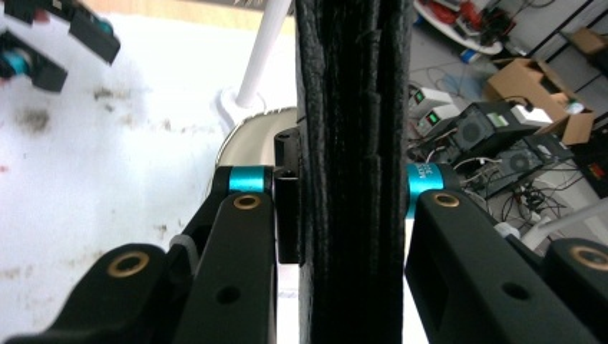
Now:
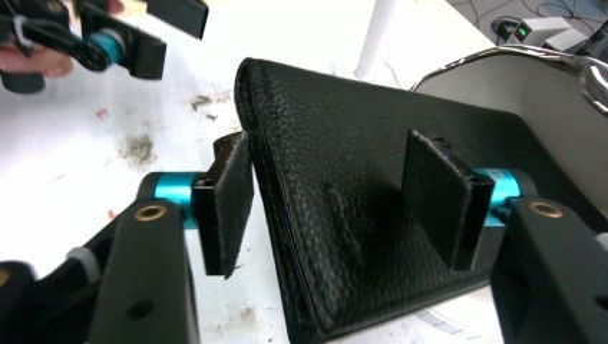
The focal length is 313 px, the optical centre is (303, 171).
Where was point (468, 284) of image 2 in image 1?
hidden
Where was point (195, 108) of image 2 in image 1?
[97, 98]
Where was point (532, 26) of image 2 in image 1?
[426, 94]
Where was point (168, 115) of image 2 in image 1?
[70, 98]
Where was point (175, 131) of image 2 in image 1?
[73, 112]
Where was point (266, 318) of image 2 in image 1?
hidden
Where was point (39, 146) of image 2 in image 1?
out of view
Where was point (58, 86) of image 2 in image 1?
out of view
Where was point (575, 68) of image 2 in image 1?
hidden
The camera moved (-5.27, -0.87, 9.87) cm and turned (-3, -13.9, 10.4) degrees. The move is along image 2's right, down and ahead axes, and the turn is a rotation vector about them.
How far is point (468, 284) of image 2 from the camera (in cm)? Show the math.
Same point in image 1: hidden, so can't triangulate
Depth ≈ 10.8 cm
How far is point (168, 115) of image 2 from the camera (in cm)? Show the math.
Same point in image 1: (70, 98)
Lens distortion: small
With the camera's turn undone = (70, 98) rotated by (3, 13.9, -10.4) degrees = (161, 123)
Disparity in y = 123 − 115 = 8 px, too small to triangulate
Depth ≈ 25.6 cm
